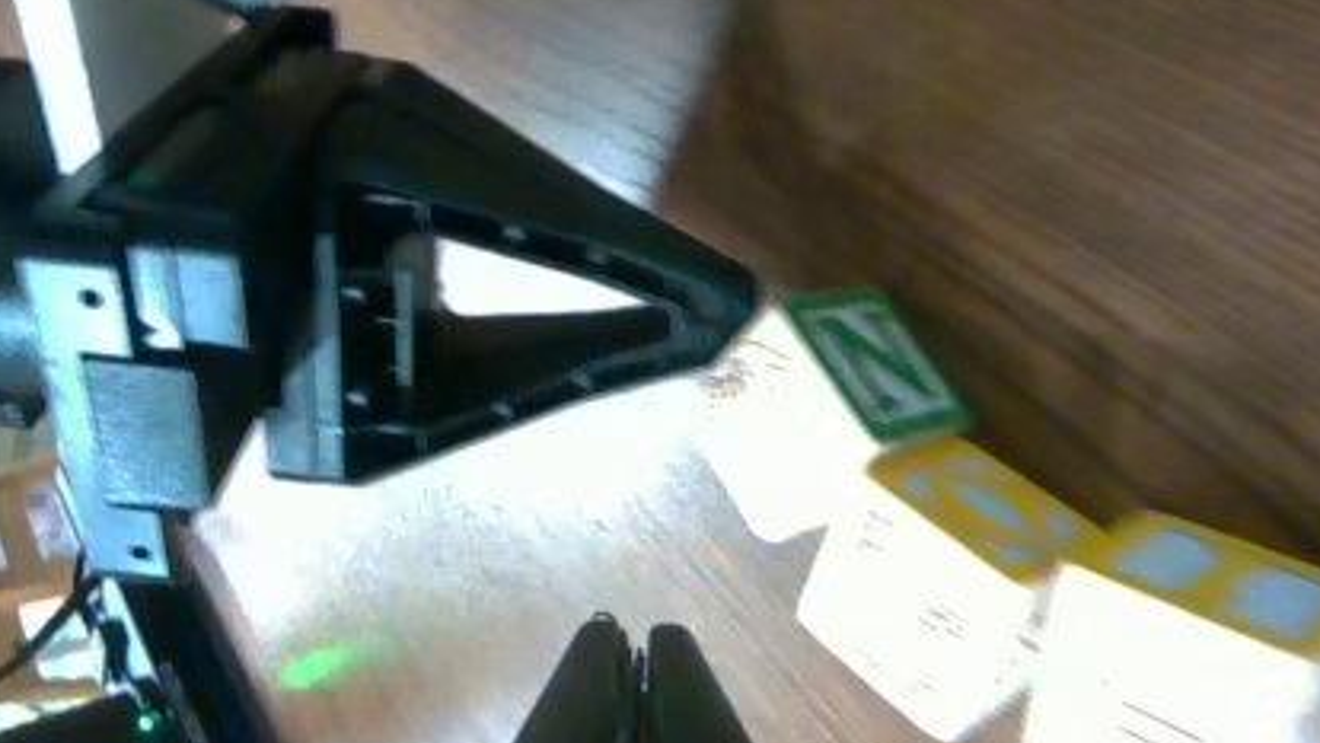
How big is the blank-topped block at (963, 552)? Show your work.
Physical size ≈ 4.0 cm
Opposite edges: (875, 686), (1016, 474)
Size in the image = sqrt((1016 - 875)^2 + (686 - 474)^2) = 255 px
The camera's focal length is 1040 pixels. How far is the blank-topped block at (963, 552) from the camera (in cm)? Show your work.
Depth = focal length * physical size / size in the image = 1040 * 4.0 / 255 = 16.3 cm
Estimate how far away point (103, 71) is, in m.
0.15
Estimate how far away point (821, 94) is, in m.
0.19
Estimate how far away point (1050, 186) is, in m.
0.16
